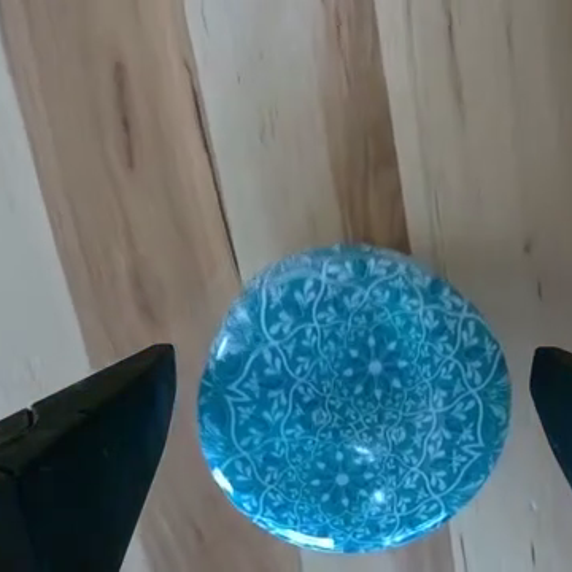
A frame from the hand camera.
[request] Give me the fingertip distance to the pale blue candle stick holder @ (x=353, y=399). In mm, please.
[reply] It measures 13 millimetres.
